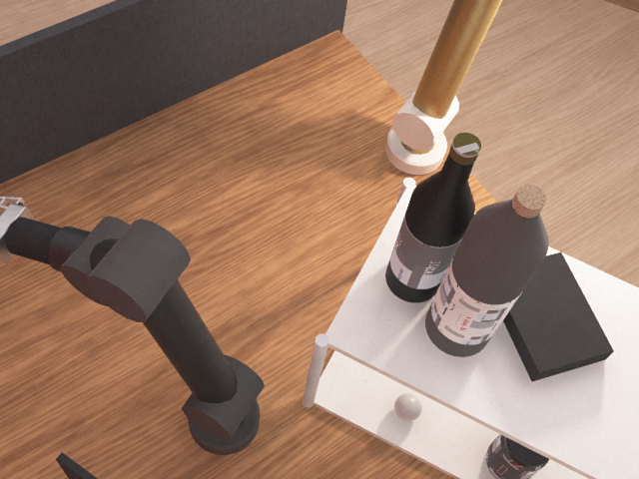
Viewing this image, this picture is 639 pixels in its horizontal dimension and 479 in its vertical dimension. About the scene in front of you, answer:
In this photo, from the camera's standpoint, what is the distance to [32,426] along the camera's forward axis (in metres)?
1.199

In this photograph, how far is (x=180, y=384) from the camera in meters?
1.252

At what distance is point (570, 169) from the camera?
90.60 inches

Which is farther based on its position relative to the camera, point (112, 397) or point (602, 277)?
point (112, 397)

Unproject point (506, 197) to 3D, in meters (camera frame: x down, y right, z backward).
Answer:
(-0.116, 0.512, -2.232)

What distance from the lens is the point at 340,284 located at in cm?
136.5

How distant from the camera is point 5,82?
123.6 centimetres

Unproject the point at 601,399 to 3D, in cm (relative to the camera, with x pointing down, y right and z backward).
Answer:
(20.5, 36.1, -104.5)

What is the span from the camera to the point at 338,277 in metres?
1.371

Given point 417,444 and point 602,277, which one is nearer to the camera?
point 602,277

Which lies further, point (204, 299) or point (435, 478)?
point (204, 299)

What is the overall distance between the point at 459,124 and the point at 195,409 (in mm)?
1488

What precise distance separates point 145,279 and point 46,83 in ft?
1.800

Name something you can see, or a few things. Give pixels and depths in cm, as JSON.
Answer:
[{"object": "box", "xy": [555, 323], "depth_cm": 106.0}]

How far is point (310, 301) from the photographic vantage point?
134.4cm

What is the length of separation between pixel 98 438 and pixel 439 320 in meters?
0.544

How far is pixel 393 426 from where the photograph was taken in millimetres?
1237

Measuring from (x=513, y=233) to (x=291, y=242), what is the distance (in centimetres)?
61.5
